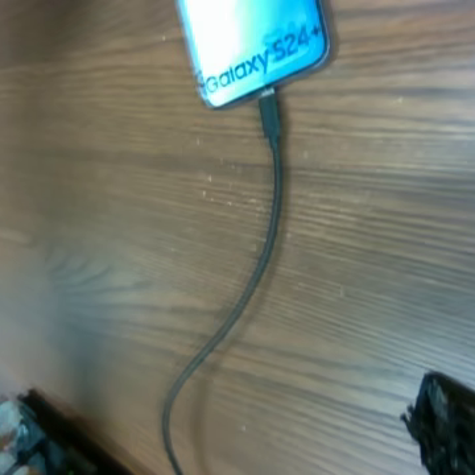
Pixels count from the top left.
> Does the end effector have to travel left to line up with the phone? Write 1 for yes and 0 for no.
0
> how far in front of the tool tip is the phone, along the approach
Answer in centimetres. Just the number.
14.8
> From the wrist camera's point of view, how high or low is the phone relative to the gripper's aim in centimetres? Just the number. Count up as positive.
7.0
